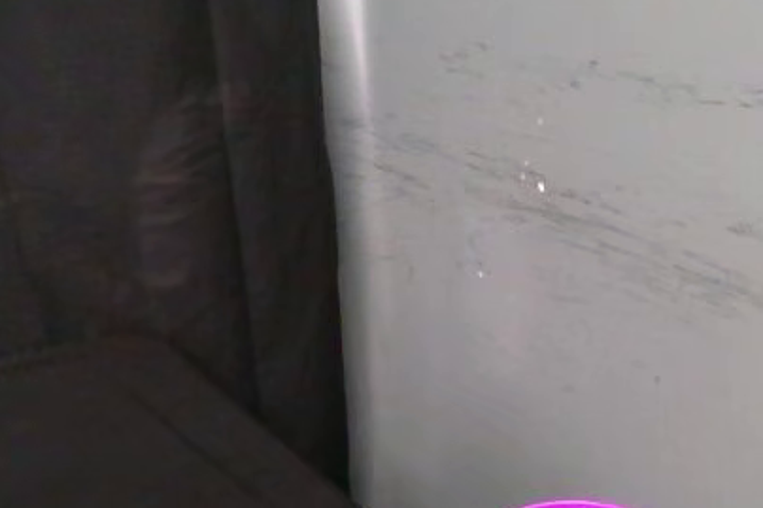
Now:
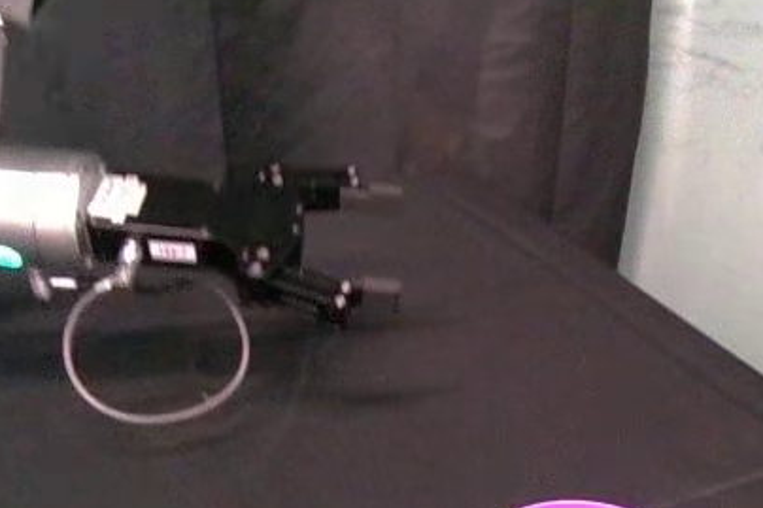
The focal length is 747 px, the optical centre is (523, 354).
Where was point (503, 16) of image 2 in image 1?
[145, 159]
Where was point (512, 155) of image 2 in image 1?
[192, 302]
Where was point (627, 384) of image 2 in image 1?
out of view
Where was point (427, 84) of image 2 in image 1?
[67, 241]
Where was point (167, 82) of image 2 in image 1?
out of view
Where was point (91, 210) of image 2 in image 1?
out of view
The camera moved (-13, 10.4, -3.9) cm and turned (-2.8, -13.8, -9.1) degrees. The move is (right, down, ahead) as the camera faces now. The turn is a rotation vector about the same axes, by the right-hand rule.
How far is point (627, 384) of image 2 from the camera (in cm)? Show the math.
In image 1: out of view, so can't triangulate
Depth ≈ 49.8 cm
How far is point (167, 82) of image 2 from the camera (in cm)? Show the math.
In image 1: out of view, so can't triangulate
Depth ≈ 71.1 cm
